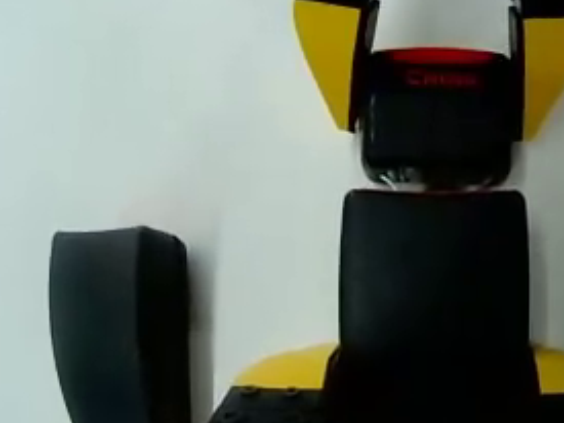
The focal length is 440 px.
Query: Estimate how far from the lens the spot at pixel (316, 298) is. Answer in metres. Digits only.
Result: 0.144
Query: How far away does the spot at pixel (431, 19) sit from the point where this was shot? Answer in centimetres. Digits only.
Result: 16.2
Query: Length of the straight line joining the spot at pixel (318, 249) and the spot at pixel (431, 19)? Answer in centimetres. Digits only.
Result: 10.6
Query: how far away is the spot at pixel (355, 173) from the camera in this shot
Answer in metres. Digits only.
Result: 0.152
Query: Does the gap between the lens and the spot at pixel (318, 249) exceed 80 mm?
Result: yes
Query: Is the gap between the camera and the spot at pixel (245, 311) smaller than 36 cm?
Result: yes
